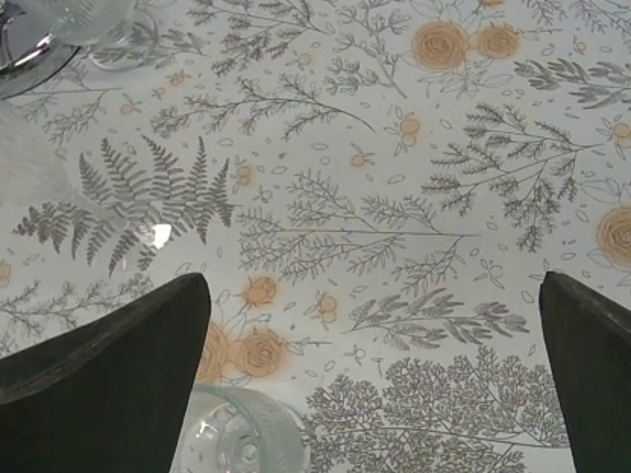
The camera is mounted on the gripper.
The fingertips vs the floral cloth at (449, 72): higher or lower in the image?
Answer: Lower.
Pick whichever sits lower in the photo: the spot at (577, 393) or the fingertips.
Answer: The spot at (577, 393).
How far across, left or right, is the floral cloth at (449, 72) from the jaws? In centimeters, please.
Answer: Right 5.0cm.
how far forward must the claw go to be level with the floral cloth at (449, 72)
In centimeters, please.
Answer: 25.8cm.
